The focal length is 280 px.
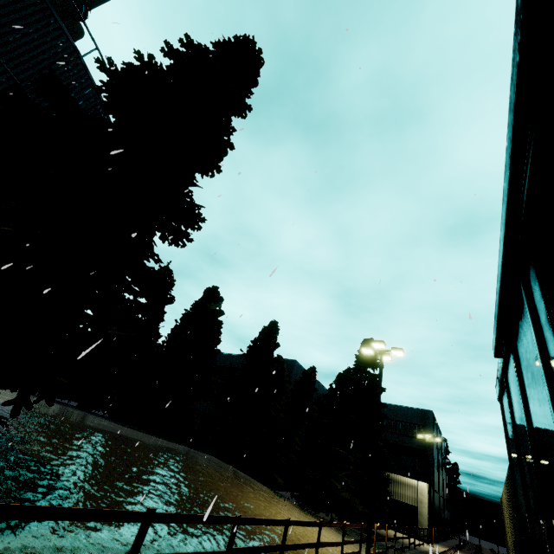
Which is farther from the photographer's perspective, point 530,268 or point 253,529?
point 253,529

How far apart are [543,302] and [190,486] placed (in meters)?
13.4

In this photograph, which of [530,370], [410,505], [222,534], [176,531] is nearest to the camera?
[530,370]

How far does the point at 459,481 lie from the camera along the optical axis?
7800 centimetres

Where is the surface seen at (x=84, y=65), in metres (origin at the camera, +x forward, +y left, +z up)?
(11.47, 7.97, 8.76)

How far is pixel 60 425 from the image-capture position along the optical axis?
11.0 metres

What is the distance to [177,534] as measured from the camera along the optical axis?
6758 mm

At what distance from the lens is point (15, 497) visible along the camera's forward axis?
5320 mm

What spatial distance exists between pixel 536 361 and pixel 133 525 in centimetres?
825

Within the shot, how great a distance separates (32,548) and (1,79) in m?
12.8

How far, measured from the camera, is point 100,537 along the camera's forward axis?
5.27 metres

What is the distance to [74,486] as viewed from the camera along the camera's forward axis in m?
6.77

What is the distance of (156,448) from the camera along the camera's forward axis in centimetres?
1457

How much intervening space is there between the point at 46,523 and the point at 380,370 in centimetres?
1552

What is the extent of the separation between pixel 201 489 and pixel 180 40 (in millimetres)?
17693

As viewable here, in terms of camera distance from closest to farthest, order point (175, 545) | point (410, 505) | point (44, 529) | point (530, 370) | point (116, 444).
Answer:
1. point (530, 370)
2. point (44, 529)
3. point (175, 545)
4. point (116, 444)
5. point (410, 505)

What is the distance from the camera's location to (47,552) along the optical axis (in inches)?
168

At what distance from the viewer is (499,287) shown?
3.02m

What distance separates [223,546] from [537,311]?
30.7ft

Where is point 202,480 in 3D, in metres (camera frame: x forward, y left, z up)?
(12.79, 3.46, -9.41)

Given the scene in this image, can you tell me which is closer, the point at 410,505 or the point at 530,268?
the point at 530,268

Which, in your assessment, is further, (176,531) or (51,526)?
(176,531)

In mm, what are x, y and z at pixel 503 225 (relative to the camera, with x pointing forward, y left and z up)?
(2426, -1982, 451)
